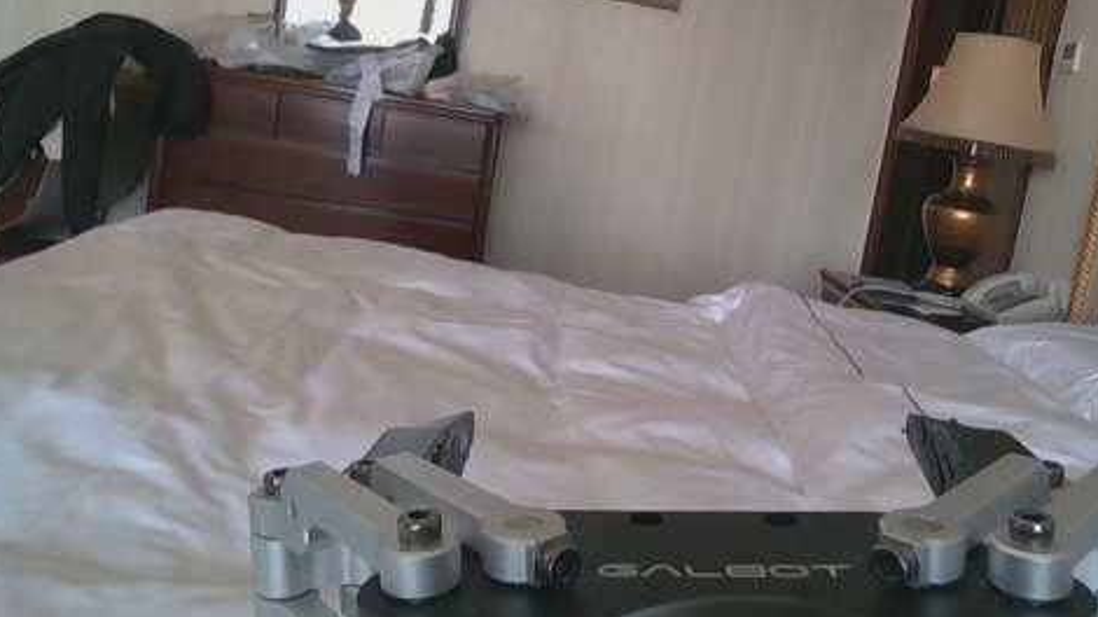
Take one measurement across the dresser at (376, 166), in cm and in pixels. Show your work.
Real size ≈ 102.7 cm
Endpoints: (196, 138), (491, 185)
Apparent size = √((491 - 196)² + (185 - 138)²) = 299 px
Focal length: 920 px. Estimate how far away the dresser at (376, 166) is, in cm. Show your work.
Distance = focal length · real size / apparent size = 920 · 102.7 / 299 = 316.0 cm
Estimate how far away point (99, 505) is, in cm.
67.5
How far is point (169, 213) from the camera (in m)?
1.727
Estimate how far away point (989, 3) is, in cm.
372.3
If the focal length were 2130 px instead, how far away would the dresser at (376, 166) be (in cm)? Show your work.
Distance = focal length · real size / apparent size = 2130 · 102.7 / 299 = 731.6 cm
